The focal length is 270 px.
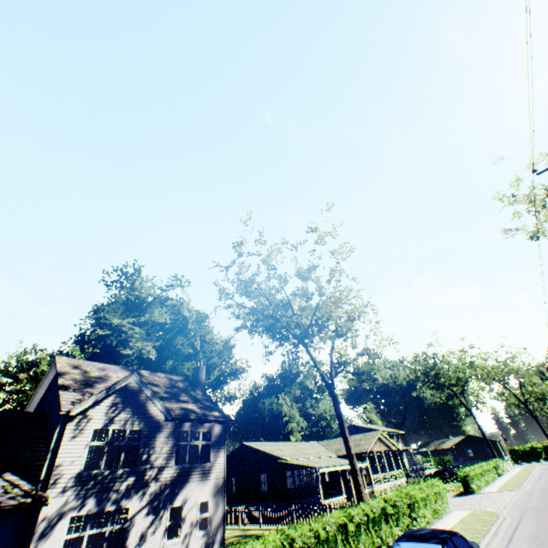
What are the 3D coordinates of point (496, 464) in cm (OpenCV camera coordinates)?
(3094, 2653, 3816)

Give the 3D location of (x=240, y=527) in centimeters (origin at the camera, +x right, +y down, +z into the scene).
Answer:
(-284, 2134, 2303)

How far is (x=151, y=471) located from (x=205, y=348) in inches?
1532

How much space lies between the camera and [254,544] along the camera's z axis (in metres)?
7.90

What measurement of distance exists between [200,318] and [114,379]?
34.0 m

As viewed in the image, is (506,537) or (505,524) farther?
(505,524)

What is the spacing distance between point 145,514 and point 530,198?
27833mm

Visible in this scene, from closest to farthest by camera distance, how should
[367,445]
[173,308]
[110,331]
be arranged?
[367,445] < [110,331] < [173,308]

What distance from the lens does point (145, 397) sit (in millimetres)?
17047

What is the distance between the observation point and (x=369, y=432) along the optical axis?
37969 mm

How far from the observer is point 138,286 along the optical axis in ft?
149

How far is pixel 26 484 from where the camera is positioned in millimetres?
12148

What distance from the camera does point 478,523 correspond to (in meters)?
14.9

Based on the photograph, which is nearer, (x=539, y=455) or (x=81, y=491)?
(x=81, y=491)

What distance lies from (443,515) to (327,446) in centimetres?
2279

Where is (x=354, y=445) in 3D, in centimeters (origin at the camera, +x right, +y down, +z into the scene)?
(1046, 2218, 3541)

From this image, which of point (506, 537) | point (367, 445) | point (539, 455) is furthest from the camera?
point (539, 455)

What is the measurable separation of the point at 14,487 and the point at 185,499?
8.43 metres

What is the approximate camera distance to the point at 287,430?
58.4 m

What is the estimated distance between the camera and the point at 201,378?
981 inches

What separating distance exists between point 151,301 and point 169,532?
3659 cm

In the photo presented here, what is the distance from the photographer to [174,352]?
4812cm

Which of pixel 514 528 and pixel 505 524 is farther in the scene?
pixel 505 524
